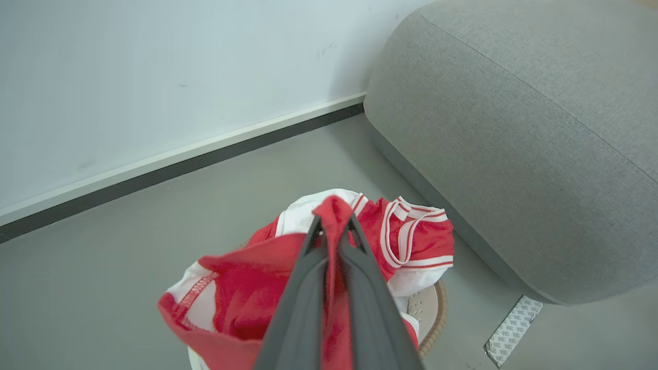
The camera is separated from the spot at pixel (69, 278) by 16 inches.
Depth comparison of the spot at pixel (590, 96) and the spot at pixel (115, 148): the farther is the spot at pixel (115, 148).
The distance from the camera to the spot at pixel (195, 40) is 15 inches.
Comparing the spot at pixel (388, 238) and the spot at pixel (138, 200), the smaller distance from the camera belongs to the spot at pixel (388, 238).
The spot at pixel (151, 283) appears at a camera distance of 17 inches.
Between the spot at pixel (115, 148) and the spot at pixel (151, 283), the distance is 10 inches.
